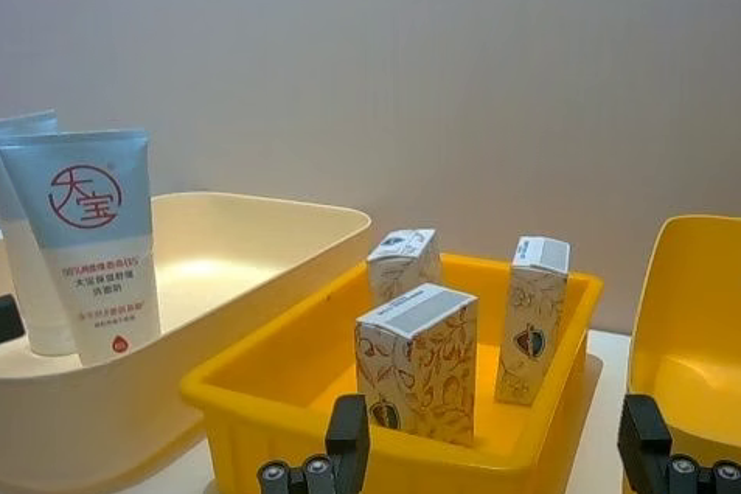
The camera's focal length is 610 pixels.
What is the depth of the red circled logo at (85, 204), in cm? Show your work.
Real span ≈ 3.7 cm
Opposite edges: (85, 165), (85, 227)
Span in the image = 227 − 165 = 62 px
Depth = focal length × real span / span in the image = 610 × 3.7 / 62 = 36.4 cm
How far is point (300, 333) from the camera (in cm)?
38.3
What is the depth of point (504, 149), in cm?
50.9
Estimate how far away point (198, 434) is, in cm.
37.1
